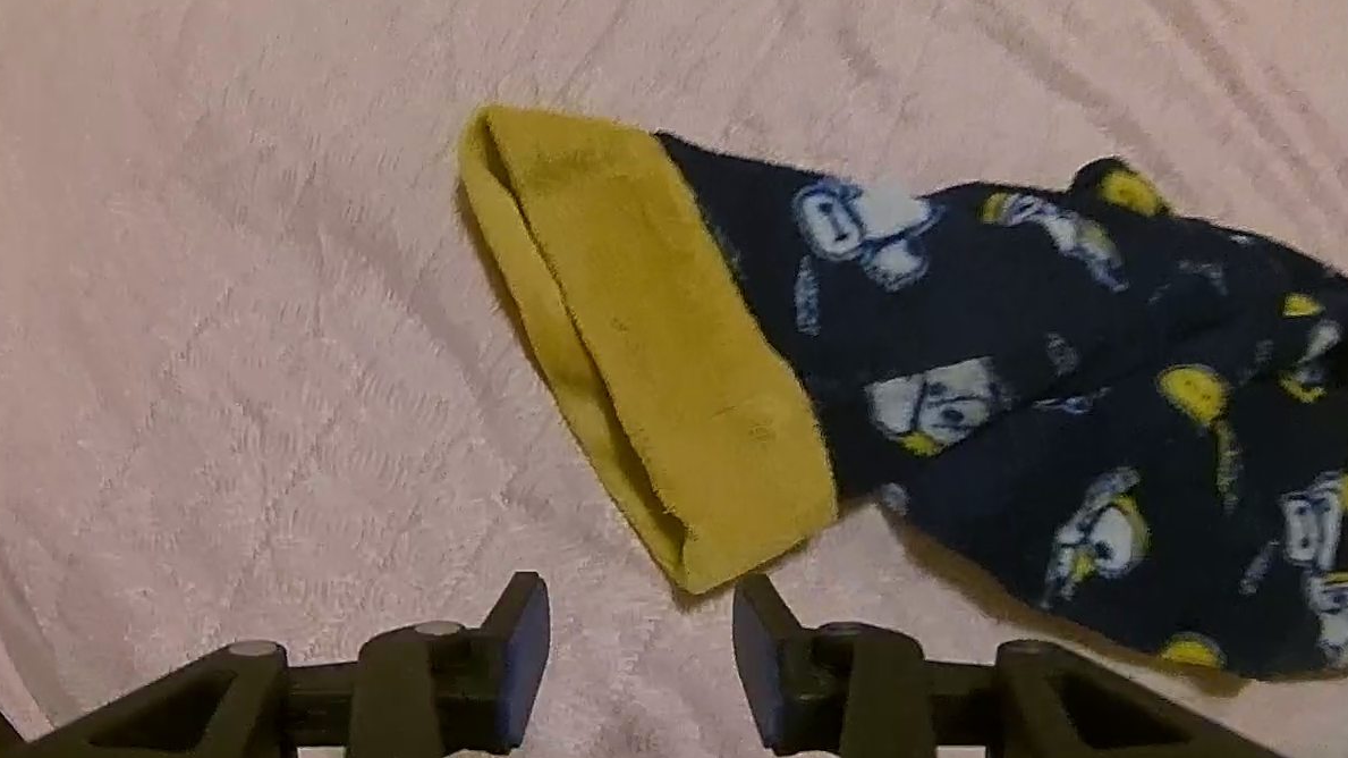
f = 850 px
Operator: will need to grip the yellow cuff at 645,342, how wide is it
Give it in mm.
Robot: 71 mm
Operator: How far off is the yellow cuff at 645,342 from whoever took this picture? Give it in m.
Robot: 0.274 m
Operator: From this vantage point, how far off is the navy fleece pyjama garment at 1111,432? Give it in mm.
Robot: 262 mm
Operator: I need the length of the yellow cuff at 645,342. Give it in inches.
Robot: 6.9 in
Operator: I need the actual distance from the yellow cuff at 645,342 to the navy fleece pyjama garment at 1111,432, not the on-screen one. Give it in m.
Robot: 0.165 m
